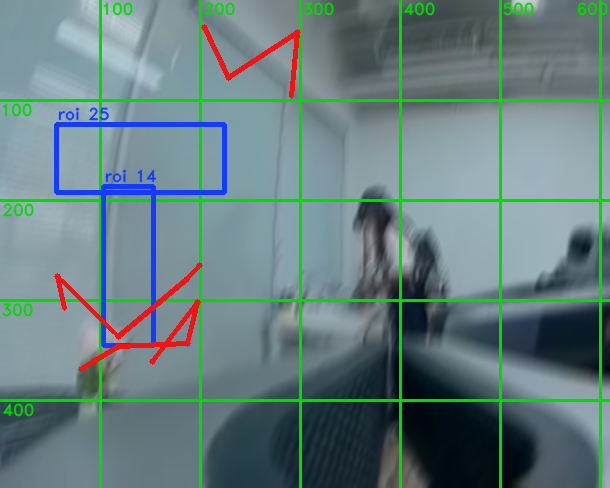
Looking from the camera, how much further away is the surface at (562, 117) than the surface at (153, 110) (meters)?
0.89 m
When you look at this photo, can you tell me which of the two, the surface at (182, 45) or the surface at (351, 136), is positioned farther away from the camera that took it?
The surface at (351, 136)
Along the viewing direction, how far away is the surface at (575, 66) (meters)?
1.80 m
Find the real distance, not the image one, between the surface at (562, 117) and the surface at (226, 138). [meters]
2.98 m
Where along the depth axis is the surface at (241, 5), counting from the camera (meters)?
1.67 m
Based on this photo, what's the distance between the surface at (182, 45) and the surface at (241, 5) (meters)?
0.59 m
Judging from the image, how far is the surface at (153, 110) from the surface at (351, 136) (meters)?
2.26 m
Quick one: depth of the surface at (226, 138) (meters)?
1.74 m
